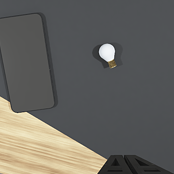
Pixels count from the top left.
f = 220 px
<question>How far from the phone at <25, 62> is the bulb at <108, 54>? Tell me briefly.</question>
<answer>Roughly 13.3 cm.</answer>
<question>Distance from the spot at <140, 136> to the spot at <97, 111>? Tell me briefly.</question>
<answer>I get 9.1 cm.</answer>
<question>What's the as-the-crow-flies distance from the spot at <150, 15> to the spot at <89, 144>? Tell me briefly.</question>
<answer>roughly 24.2 cm</answer>
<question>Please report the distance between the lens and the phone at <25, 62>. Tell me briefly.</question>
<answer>It's about 35.5 cm away.</answer>
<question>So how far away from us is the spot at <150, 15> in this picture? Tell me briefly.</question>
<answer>Depth: 37.2 cm.</answer>
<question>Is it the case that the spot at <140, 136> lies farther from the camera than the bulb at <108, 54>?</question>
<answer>Yes</answer>
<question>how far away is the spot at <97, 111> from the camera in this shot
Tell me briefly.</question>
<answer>39.2 cm or so.</answer>
